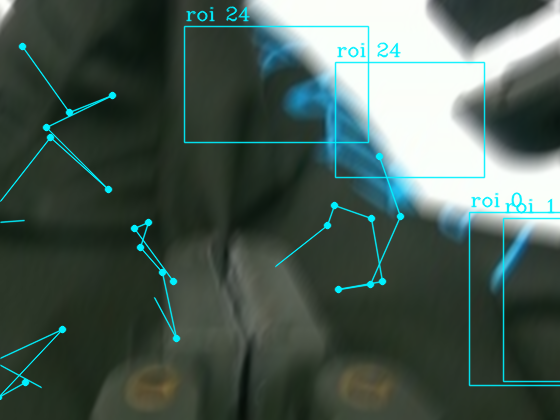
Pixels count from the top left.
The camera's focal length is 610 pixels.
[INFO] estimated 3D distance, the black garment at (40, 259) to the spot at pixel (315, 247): 7.2 centimetres
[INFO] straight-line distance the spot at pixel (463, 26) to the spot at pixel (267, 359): 13.7 centimetres
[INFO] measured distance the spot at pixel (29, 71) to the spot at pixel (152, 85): 3.6 centimetres
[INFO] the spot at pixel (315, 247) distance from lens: 15.8 centimetres
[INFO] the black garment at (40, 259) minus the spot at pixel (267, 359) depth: 7.5 centimetres
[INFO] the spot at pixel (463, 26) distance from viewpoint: 18.4 centimetres
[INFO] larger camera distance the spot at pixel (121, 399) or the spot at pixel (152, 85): The spot at pixel (152, 85)
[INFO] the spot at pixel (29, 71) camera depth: 17.0 centimetres
